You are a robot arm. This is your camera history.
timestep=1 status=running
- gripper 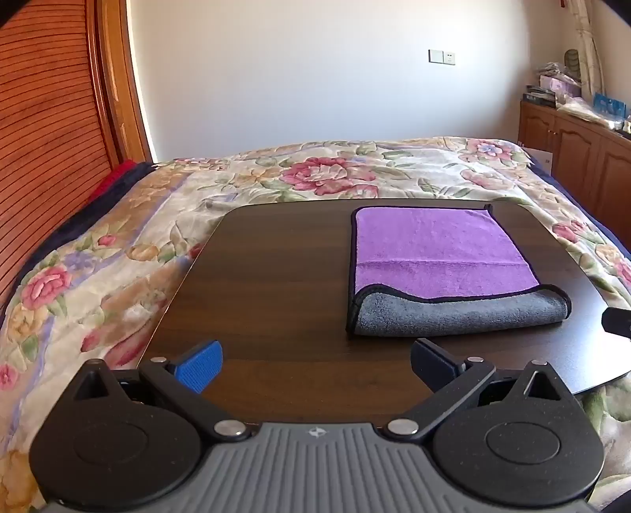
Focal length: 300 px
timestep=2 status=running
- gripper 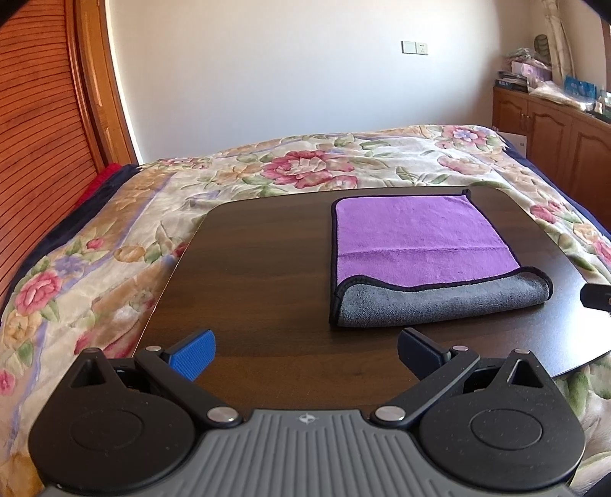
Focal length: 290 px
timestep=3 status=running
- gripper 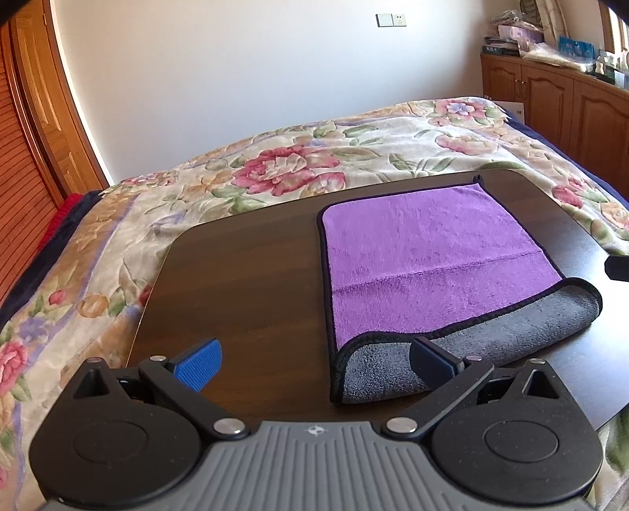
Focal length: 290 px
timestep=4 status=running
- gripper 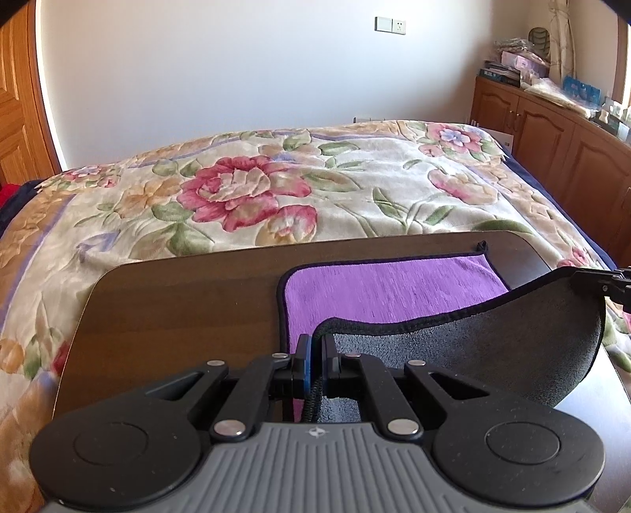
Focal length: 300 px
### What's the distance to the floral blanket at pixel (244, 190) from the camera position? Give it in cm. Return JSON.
{"value_cm": 52.5}

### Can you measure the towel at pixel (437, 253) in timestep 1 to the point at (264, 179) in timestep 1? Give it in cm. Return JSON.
{"value_cm": 54.5}

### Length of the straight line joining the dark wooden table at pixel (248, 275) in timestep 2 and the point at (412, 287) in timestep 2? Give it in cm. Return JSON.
{"value_cm": 21.9}

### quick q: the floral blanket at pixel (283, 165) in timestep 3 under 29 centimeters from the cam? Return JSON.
{"value": false}

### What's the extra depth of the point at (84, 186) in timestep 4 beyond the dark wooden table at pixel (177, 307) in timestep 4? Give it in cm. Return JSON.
{"value_cm": 24.3}

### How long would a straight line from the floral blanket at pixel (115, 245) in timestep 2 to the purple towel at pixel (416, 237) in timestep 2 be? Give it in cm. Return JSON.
{"value_cm": 59.7}

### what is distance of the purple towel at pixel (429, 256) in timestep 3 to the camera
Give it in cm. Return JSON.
{"value_cm": 32.6}

